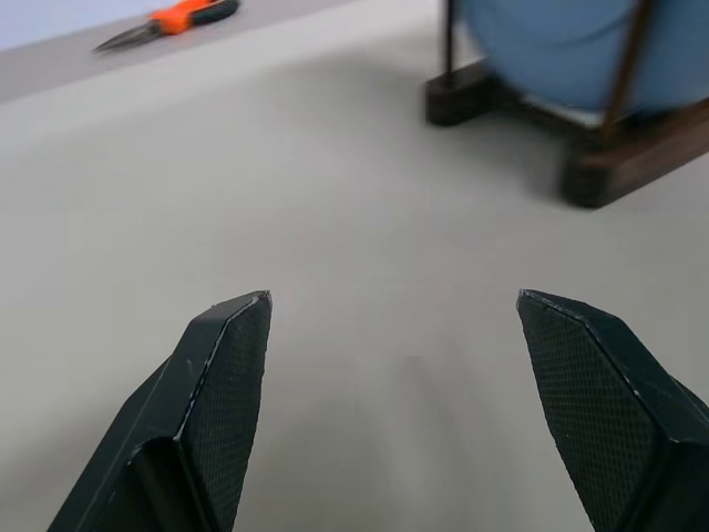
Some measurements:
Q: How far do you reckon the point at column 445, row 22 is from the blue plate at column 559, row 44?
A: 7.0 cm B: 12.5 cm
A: A
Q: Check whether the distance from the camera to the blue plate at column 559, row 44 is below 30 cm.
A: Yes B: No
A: A
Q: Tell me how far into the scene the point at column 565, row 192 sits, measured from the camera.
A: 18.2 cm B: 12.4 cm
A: A
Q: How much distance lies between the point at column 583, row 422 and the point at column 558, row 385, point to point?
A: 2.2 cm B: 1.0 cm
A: B
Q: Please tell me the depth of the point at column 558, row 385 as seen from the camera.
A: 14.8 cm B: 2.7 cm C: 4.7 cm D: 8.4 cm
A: D
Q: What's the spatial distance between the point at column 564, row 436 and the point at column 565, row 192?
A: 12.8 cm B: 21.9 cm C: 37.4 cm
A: A
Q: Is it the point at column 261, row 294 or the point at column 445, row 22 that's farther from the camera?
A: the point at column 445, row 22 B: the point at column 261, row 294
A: A
